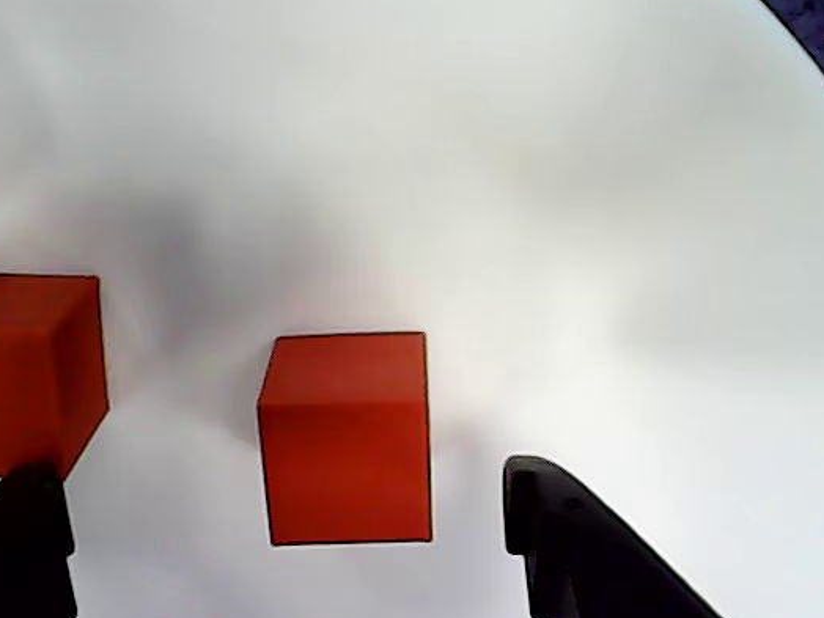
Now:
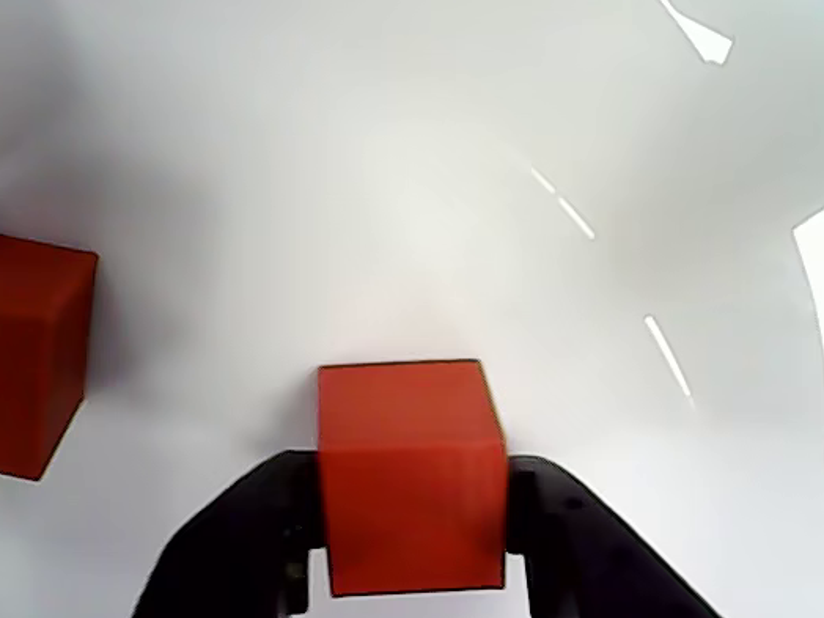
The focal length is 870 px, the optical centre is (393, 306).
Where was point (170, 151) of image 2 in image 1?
[146, 173]
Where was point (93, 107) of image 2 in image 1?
[73, 144]
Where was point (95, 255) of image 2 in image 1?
[95, 278]
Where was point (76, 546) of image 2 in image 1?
[122, 550]
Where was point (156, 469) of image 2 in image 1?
[182, 467]
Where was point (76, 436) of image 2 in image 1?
[106, 446]
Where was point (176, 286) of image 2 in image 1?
[173, 295]
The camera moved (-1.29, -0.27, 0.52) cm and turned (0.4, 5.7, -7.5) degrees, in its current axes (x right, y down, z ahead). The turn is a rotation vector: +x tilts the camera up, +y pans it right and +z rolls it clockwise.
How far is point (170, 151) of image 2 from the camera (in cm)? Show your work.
Same point in image 1: (146, 173)
Lens distortion: too large to triangulate
Depth ≈ 9.4 cm
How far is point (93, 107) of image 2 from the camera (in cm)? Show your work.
Same point in image 1: (73, 144)
Lens distortion: too large to triangulate
Depth ≈ 9.2 cm
